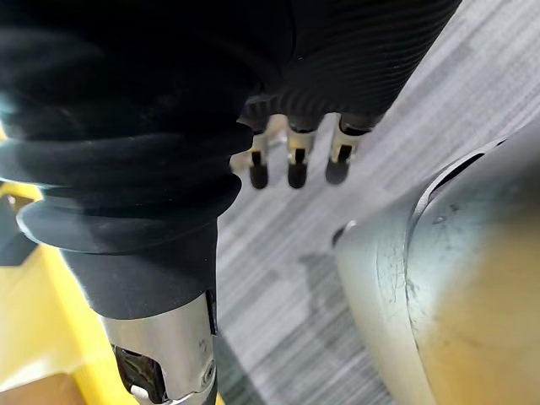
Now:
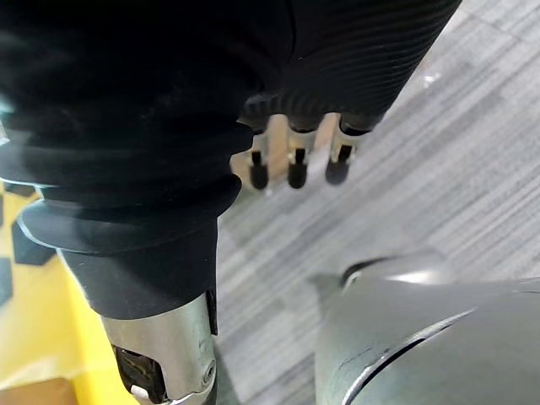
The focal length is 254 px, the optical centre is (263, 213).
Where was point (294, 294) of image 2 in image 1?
[286, 263]
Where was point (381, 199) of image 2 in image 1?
[363, 161]
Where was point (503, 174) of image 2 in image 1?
[476, 124]
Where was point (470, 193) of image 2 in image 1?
[446, 146]
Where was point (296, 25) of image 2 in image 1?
on the gripper
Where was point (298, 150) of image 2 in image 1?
on the gripper
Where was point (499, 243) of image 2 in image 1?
hidden
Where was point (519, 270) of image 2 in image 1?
hidden
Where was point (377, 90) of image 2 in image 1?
on the gripper
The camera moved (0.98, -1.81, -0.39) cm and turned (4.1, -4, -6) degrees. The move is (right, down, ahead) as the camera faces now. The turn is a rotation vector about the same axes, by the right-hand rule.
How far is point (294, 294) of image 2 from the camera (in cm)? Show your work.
Match in image 1: (286, 263)
Lens distortion: small
With the camera's turn undone = (286, 263) rotated by (-4.1, 4, 6) degrees = (298, 286)
Parallax in y = 286 - 294 = -8 px, too small to triangulate
Depth ~ 53.6 cm
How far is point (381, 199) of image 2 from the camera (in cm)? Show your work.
Match in image 1: (363, 161)
Lens distortion: small
With the camera's turn undone = (363, 161) rotated by (-4.1, 4, 6) degrees = (387, 190)
Parallax in y = 190 - 199 = -9 px, too small to triangulate
Depth ~ 51.8 cm
